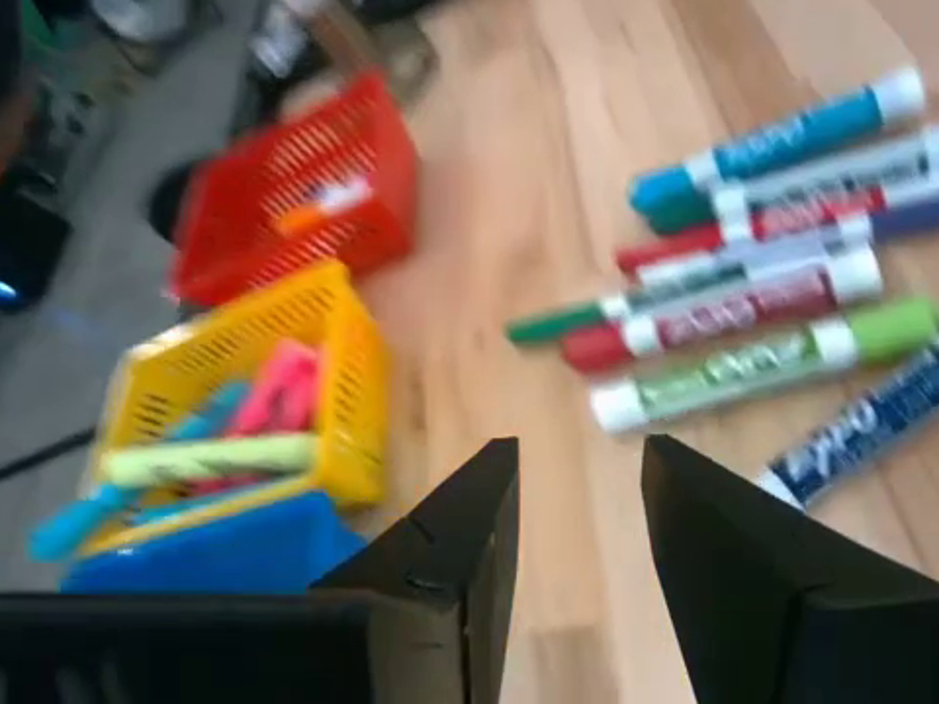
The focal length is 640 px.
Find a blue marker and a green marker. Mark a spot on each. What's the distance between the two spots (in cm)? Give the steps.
Blue marker: pixel (670, 188), depth ≈ 27.8 cm
Green marker: pixel (869, 335), depth ≈ 20.8 cm
Difference across the image ≈ 8.4 cm
Depth difference = 27.8 − 20.8 = 7.0 cm
Total distance = √(difference across the image² + depth difference²) = √(8.4² + 7.0²) = 10.9 cm
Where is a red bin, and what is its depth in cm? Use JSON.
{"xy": [349, 143], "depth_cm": 40.2}
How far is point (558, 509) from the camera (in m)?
0.25
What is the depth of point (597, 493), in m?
0.24
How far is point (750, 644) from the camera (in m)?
0.07
